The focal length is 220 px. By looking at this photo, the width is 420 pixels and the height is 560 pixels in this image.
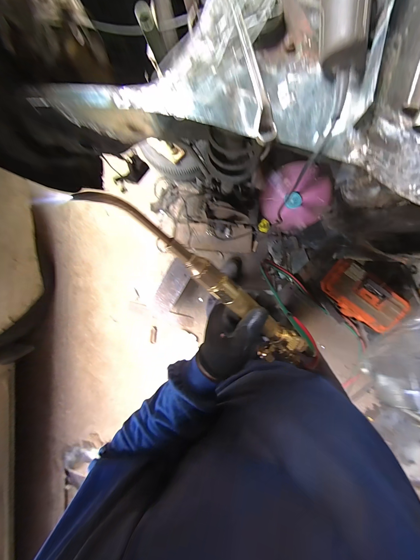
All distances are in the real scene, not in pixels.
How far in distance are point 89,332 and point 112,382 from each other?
0.369m

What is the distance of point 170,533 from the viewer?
19.1cm

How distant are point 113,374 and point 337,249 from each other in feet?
5.297

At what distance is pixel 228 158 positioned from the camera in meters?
0.599

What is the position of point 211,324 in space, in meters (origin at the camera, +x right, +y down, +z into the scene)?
(0.001, 0.062, 0.312)

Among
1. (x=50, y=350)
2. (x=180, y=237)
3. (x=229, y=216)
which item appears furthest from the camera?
(x=50, y=350)

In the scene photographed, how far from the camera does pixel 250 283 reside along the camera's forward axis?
1.371 m

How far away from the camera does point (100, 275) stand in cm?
146.8

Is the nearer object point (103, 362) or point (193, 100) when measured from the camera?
point (193, 100)

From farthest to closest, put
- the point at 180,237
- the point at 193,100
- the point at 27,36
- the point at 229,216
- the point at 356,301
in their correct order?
the point at 180,237 → the point at 356,301 → the point at 229,216 → the point at 27,36 → the point at 193,100

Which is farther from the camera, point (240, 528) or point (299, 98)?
point (299, 98)

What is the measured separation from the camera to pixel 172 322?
145.1 centimetres

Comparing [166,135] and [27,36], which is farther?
[166,135]

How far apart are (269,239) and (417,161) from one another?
0.942 metres

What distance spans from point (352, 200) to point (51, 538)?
2.190ft

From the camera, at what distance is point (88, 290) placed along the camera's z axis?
4.891ft

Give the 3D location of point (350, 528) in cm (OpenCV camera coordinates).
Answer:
(11.8, 20.9, 18.8)

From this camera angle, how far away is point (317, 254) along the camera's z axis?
128.8cm

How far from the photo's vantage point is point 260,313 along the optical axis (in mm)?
266

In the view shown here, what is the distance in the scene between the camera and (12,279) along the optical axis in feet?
1.786

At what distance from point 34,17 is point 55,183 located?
309 mm

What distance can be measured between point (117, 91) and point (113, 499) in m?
0.513

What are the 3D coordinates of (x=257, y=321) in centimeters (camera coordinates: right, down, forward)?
(5.6, 4.9, 26.8)
